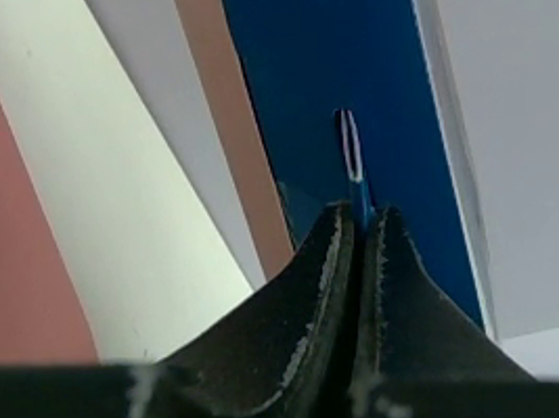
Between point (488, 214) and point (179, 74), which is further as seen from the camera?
point (488, 214)

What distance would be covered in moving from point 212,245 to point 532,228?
277 mm

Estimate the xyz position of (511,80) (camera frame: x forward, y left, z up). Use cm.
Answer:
(60.0, -17.5, 9.6)

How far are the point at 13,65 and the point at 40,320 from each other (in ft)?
0.486

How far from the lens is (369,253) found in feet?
0.383

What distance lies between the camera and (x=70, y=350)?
40.5 centimetres

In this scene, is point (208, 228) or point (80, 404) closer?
point (80, 404)

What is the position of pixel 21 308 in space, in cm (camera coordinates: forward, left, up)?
(37.5, 10.8, -4.1)

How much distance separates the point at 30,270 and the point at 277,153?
0.249m

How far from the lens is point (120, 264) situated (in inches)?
20.91

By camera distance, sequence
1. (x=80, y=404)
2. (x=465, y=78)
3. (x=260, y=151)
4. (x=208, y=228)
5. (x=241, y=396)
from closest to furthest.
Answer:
(x=80, y=404) → (x=241, y=396) → (x=260, y=151) → (x=465, y=78) → (x=208, y=228)

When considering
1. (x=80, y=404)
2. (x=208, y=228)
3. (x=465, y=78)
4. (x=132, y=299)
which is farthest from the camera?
(x=208, y=228)

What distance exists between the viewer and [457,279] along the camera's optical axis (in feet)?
0.540

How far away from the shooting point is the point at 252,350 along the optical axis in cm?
8.5

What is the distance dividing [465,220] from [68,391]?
135 mm

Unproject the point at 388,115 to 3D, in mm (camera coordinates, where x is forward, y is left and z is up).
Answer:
(157, -21, 18)

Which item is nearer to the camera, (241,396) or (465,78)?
(241,396)

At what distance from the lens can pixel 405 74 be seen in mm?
152

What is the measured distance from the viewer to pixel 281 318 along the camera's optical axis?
0.094 metres

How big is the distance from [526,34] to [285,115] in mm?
456

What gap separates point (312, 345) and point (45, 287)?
0.329 m

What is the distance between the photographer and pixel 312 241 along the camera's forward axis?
12.2 cm

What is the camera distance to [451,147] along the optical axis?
0.529ft
